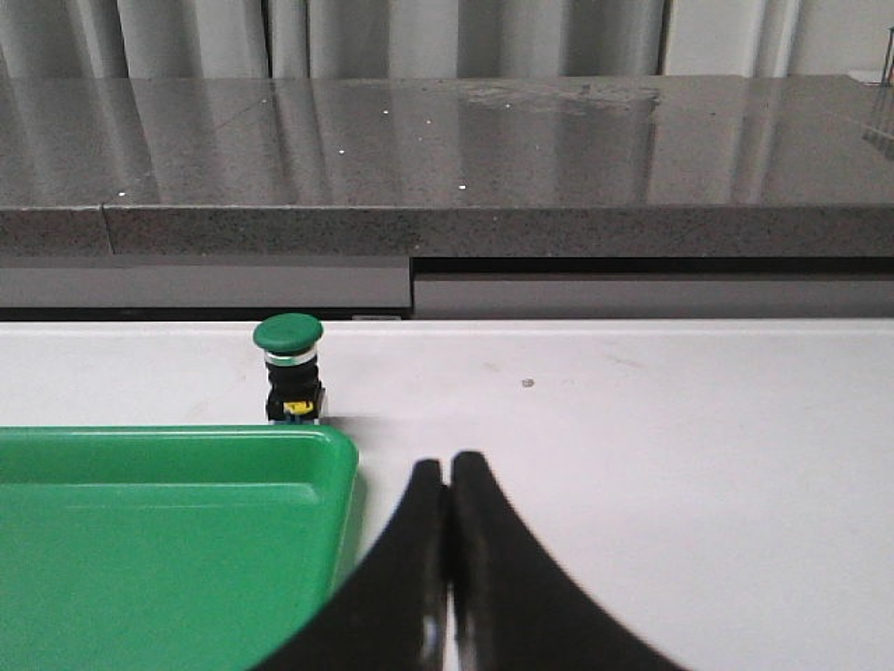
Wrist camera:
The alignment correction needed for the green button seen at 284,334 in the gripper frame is 9.2 cm to the left and 7.1 cm down.
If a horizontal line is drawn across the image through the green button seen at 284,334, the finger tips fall below it.
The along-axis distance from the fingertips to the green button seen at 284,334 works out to 25.5 cm.
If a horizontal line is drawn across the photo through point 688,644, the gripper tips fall above it.
